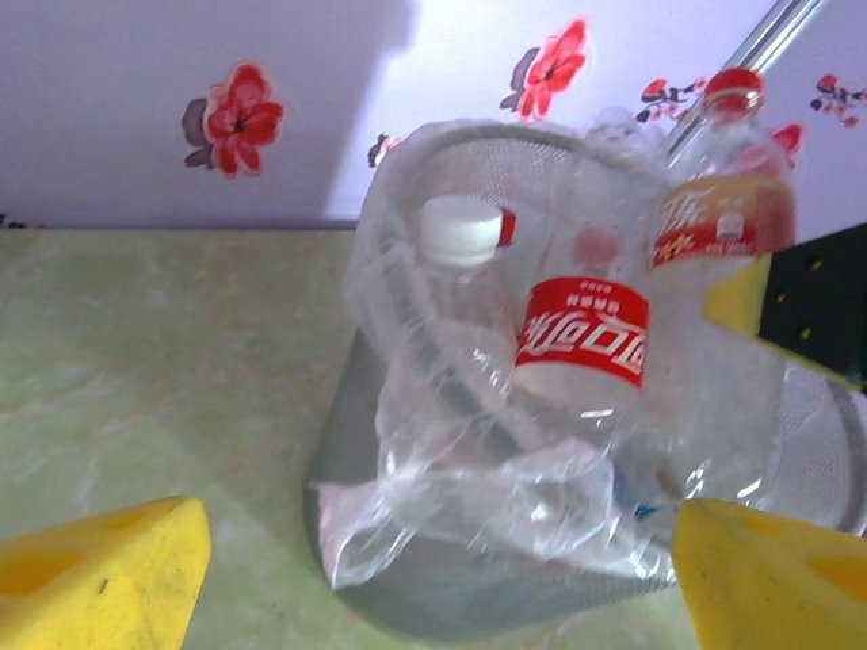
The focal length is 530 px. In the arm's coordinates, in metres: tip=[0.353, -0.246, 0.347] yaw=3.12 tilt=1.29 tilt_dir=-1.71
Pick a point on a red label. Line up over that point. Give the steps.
Red label: at (585, 321)
Going straight down, the gripper lands: below the image
Offset right in the image ≈ 0.094 m
Offset up in the image ≈ 0.126 m
Image right, in the arm's axes = (cos(yaw), sin(yaw)) = (cos(3.12), sin(3.12)) = (-1.000, 0.022)
Image up, in the arm's axes = (-sin(yaw), cos(yaw)) = (-0.022, -1.000)
Move = offset right × image right + offset up × image up = 0.094 × (-1.000, 0.022) + 0.126 × (-0.022, -1.000) = (-0.097, -0.124) m
New position = tip + move = (0.353, -0.246) + (-0.097, -0.124) = (0.256, -0.370) m
Length of the move = √((-0.097)² + (-0.124)²) = 0.157 m
Lined up already (within 0.02 m)? 0.157 ≥ 0.02, so no
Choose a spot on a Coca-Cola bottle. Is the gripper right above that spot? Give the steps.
Coca-Cola bottle: at (753, 220)
Going straight down, the gripper lands: below the image
Offset right in the image ≈ 0.157 m
Offset up in the image ≈ 0.166 m
Image right, in the arm's axes = (cos(yaw), sin(yaw)) = (cos(3.12), sin(3.12)) = (-1.000, 0.022)
Image up, in the arm's axes = (-sin(yaw), cos(yaw)) = (-0.022, -1.000)
Move = offset right × image right + offset up × image up = 0.157 × (-1.000, 0.022) + 0.166 × (-0.022, -1.000) = (-0.161, -0.163) m
New position = tip + move = (0.353, -0.246) + (-0.161, -0.163) = (0.192, -0.409) m
Length of the move = √((-0.161)² + (-0.163)²) = 0.229 m
Lined up (within 0.02 m)? 0.229 ≥ 0.02, so no
